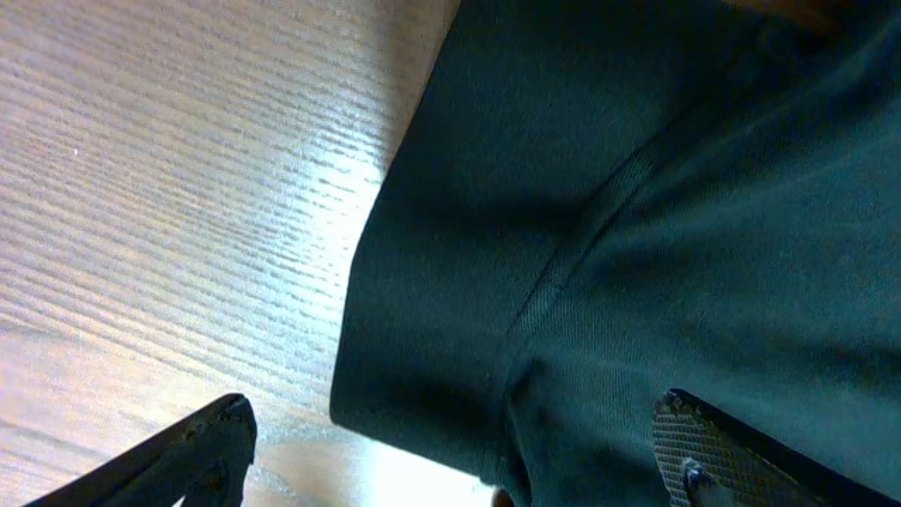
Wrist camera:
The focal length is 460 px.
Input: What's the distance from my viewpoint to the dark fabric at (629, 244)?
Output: 15.2 centimetres.
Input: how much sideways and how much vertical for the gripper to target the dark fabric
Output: Right: 5.9 centimetres, up: 0.8 centimetres.
